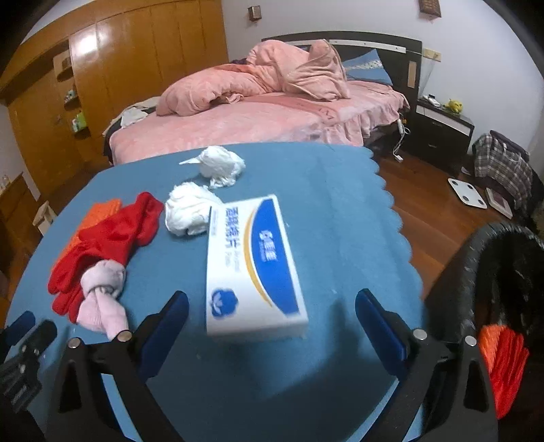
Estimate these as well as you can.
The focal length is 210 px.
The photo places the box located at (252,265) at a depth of 0.122 m.
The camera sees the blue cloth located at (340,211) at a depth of 0.198 m.
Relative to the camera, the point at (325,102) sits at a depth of 0.782 m.
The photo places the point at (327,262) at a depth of 0.158 m.
